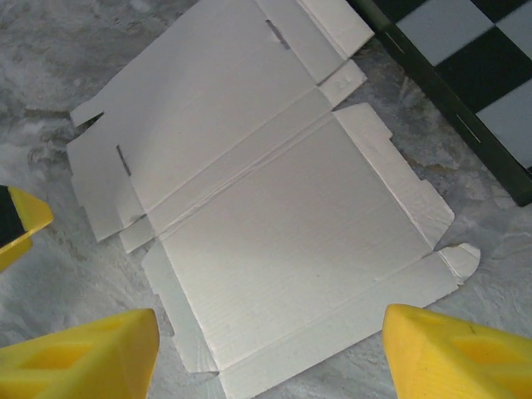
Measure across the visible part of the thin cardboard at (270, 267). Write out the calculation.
True span ≈ 23.7 cm
Endpoints: (171, 321), (427, 182)
Span in the image = √((427 - 171)² + (321 - 182)²) = 291 px
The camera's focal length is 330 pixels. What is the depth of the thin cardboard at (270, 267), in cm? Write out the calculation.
Distance = focal length × true span / span in the image = 330 × 23.7 / 291 = 26.9 cm
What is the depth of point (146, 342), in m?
0.087
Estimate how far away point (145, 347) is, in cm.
8.6
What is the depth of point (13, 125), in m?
0.405
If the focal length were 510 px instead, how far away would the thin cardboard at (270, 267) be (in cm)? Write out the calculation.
Distance = focal length × true span / span in the image = 510 × 23.7 / 291 = 41.5 cm
